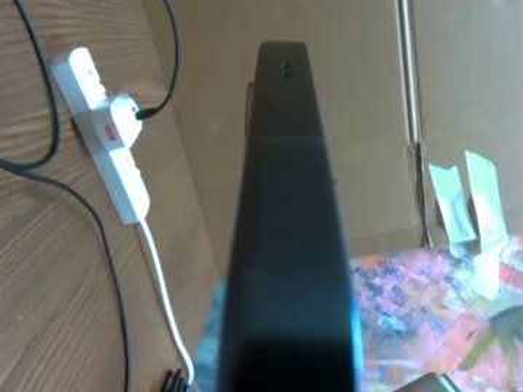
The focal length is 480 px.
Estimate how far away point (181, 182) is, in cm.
87.6
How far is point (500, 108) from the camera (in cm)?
84.1
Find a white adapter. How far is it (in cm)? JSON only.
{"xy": [104, 117], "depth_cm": 50.6}
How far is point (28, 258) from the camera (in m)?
0.401
